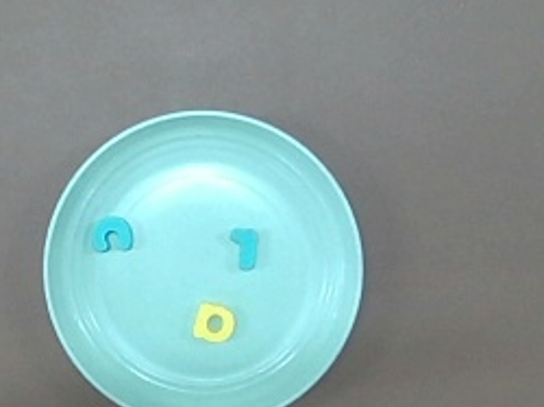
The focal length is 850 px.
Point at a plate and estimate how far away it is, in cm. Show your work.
Location: (203, 242)
Edge pixels: (44, 269), (362, 269)
Size in pixels = 362 - 44 = 318 px
True size ~ 19.6 cm
Distance from the camera = focal length * true size / size in pixels = 850 * 19.6 / 318 = 52.4 cm
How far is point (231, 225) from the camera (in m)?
0.536
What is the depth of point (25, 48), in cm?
52.6
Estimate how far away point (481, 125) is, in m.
0.532
